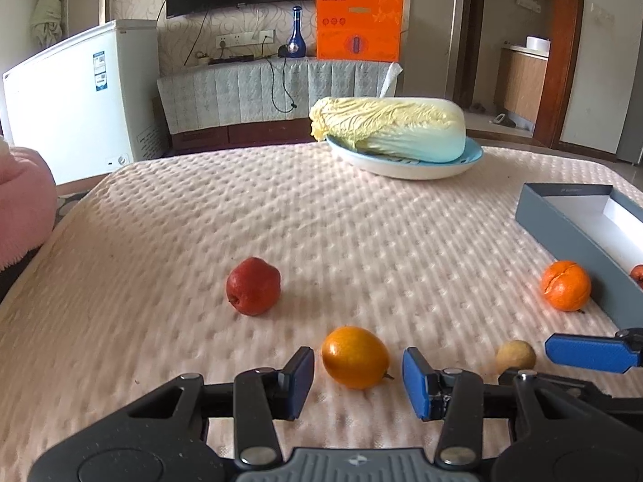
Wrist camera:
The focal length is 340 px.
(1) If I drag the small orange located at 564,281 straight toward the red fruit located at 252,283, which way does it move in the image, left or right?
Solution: left
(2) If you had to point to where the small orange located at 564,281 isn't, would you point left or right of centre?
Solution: left
